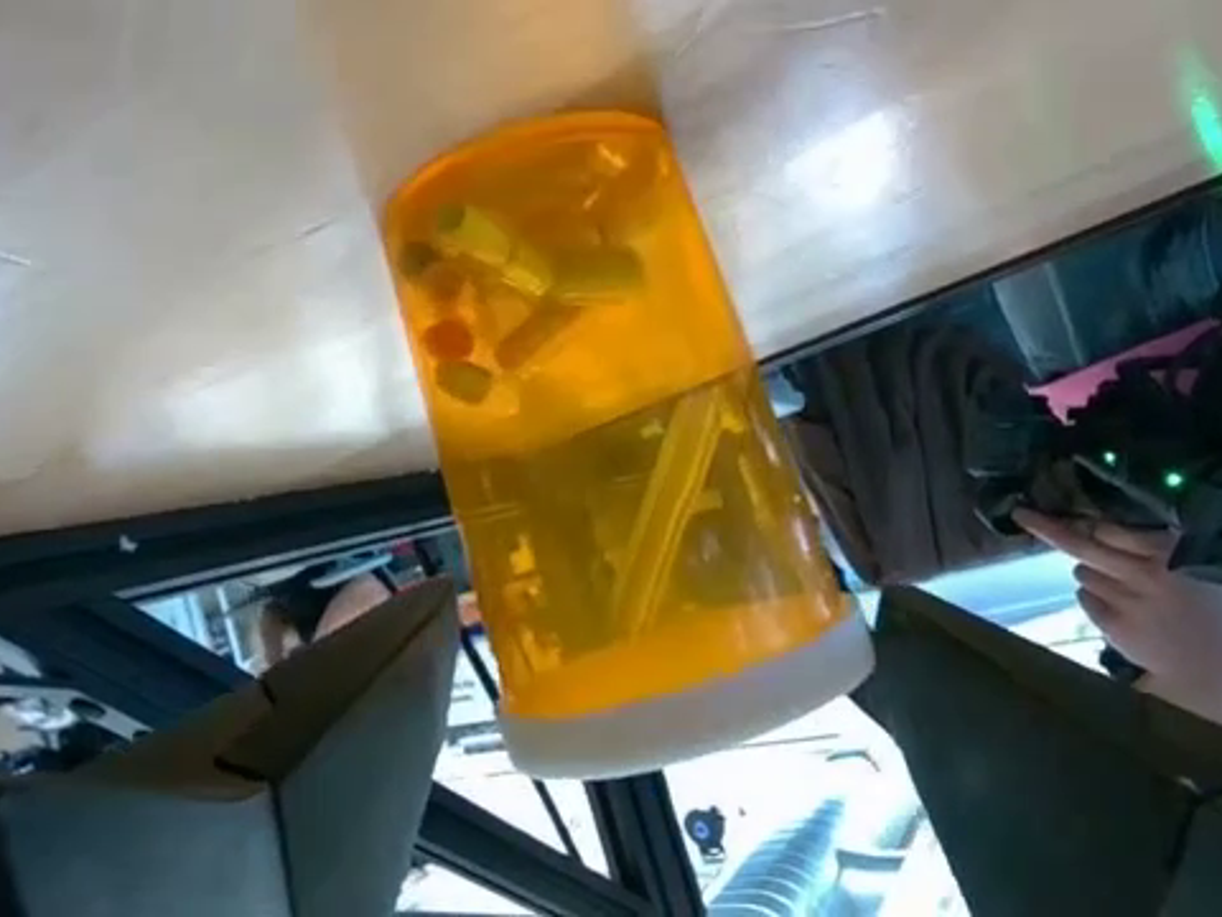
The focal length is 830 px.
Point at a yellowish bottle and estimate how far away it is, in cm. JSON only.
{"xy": [673, 625], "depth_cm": 8.2}
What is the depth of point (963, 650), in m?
0.081
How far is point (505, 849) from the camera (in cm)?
30.9
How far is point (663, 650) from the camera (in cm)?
8.2
